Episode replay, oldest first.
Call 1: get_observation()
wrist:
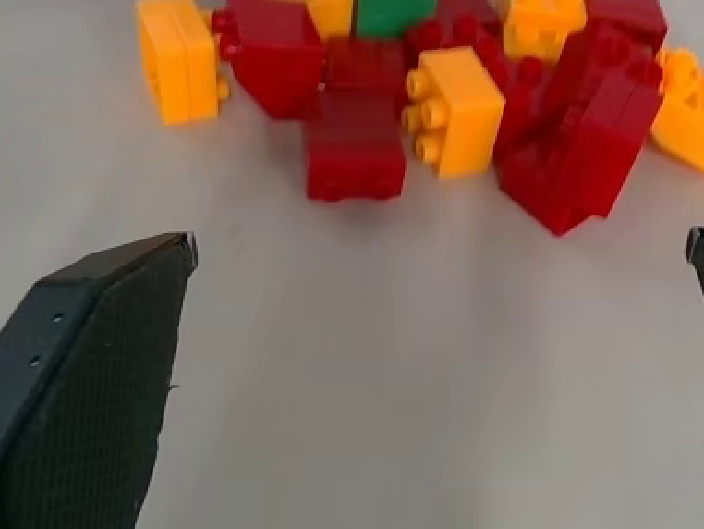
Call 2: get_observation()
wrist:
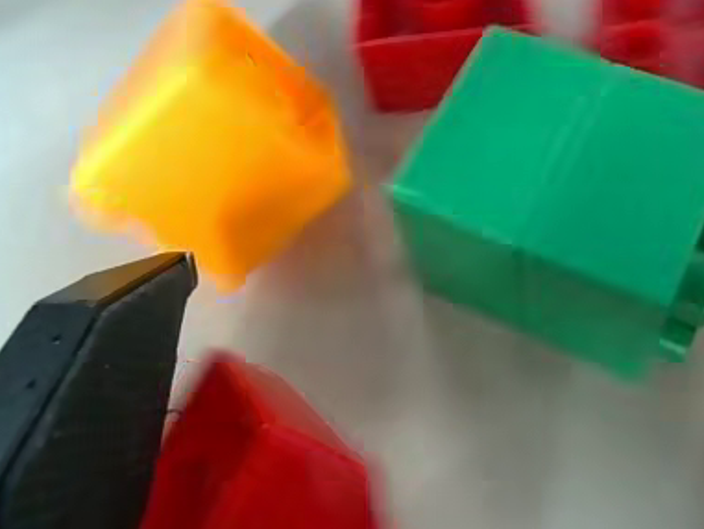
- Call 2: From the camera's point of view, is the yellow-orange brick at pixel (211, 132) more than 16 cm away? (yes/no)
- no
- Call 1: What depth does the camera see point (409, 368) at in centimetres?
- 19.8 cm
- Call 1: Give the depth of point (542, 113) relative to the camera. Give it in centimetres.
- 24.2 cm
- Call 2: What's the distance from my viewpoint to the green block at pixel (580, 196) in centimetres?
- 8.8 cm
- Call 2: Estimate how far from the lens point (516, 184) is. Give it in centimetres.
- 9.1 cm
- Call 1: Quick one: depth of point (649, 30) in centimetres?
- 26.8 cm
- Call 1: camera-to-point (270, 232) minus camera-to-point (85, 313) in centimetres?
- 15.5 cm
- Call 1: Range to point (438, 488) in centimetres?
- 17.7 cm
